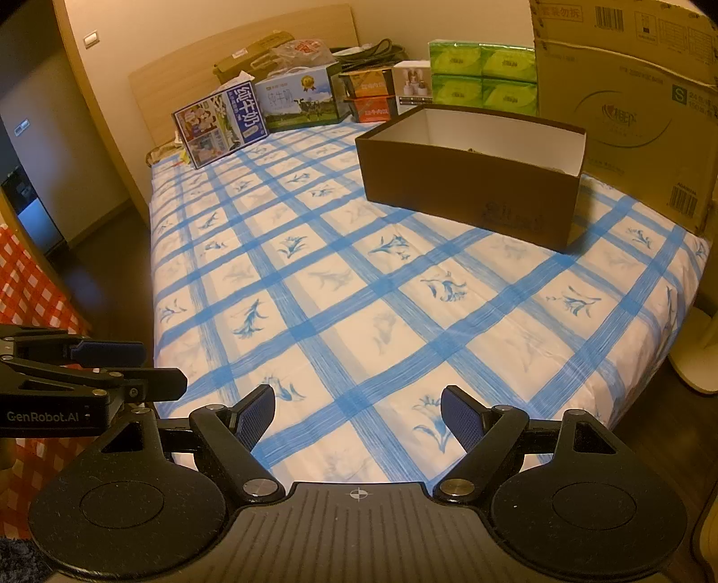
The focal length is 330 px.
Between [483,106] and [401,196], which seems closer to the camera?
[401,196]

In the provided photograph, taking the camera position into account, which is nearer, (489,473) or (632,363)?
(489,473)

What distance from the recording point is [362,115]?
92.4 centimetres

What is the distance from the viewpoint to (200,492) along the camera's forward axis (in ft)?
0.17

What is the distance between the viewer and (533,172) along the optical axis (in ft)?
1.15

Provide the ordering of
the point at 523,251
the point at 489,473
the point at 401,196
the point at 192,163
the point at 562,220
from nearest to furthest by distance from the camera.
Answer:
the point at 489,473, the point at 562,220, the point at 523,251, the point at 401,196, the point at 192,163

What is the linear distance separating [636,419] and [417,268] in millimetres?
779

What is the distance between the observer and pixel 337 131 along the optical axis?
2.986ft

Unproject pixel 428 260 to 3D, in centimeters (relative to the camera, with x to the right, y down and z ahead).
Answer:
(9.3, -6.4, 43.5)

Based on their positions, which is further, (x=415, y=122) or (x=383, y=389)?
(x=415, y=122)

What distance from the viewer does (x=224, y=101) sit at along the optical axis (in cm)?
88.4

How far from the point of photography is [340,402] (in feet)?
1.04

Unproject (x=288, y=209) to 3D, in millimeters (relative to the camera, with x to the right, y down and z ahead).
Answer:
(-130, -187, 607)

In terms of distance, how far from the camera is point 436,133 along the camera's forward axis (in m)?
0.64

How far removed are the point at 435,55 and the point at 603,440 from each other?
2.797 ft

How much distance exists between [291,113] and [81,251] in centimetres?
271.2

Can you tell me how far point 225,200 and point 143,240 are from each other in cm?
183.1

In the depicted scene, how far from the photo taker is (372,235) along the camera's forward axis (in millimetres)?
496

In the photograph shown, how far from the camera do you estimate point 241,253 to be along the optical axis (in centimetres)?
53.5

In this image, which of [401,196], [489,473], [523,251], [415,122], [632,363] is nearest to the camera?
[489,473]

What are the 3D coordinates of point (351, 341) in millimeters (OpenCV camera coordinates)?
(-7, 36, 369)

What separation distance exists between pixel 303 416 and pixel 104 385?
21.6 cm

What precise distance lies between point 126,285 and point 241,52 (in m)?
1.50
